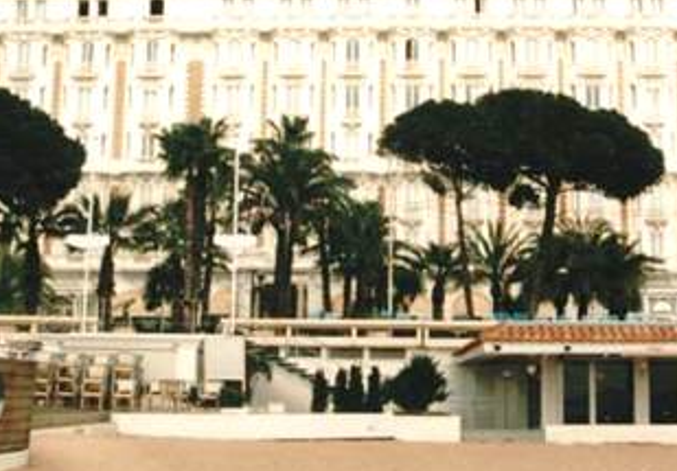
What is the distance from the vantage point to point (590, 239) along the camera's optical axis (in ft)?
207

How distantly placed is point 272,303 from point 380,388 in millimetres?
29955

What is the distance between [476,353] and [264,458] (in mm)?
14998

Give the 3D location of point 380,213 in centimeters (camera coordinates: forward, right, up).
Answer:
(7594, 219, 115)

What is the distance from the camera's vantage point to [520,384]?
141 ft

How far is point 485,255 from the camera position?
76207 mm

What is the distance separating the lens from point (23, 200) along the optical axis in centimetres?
6638

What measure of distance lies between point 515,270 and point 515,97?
869cm

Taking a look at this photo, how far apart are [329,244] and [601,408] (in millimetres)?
32175

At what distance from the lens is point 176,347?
159 feet

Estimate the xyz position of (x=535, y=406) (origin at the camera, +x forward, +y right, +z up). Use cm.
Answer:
(4186, 567, -490)

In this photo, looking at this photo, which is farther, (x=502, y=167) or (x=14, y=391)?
(x=502, y=167)

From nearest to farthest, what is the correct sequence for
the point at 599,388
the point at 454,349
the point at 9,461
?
1. the point at 9,461
2. the point at 599,388
3. the point at 454,349

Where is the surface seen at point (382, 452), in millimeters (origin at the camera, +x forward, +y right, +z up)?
(33040, 994, -4881)

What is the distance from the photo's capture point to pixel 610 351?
39.3m

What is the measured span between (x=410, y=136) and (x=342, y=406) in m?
21.9

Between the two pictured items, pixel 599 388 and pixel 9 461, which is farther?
pixel 599 388

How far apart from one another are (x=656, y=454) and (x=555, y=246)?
103ft

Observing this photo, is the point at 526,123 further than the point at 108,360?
Yes

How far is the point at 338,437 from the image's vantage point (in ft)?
127

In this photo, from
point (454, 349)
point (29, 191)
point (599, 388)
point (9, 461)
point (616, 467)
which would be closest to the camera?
point (9, 461)

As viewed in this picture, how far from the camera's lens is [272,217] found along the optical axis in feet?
211

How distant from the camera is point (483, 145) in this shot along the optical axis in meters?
62.1
